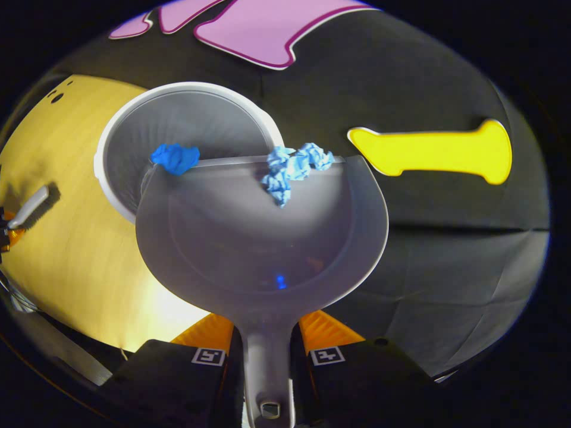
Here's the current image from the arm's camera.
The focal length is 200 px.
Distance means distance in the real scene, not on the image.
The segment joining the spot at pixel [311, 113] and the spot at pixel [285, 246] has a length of 9.8 in.
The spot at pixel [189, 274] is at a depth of 5.2 in.
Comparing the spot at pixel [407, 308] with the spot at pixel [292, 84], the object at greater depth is the spot at pixel [407, 308].
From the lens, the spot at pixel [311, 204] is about 7.0 in away.
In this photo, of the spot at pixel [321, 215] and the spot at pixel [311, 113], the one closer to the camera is the spot at pixel [321, 215].
